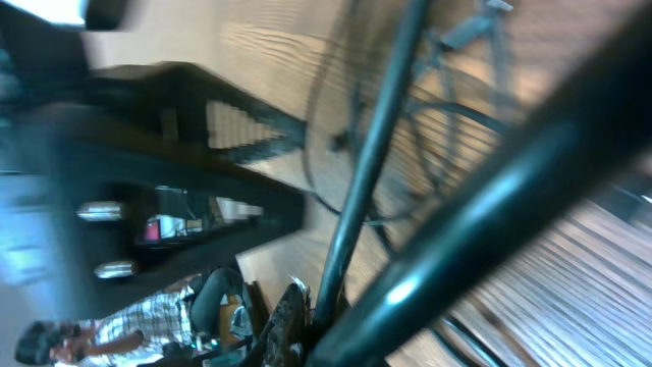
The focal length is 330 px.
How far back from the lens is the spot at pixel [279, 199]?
112 mm
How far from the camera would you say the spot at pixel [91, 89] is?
131 mm
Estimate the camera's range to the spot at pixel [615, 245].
105 mm
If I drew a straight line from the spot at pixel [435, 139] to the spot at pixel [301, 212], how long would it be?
92 mm
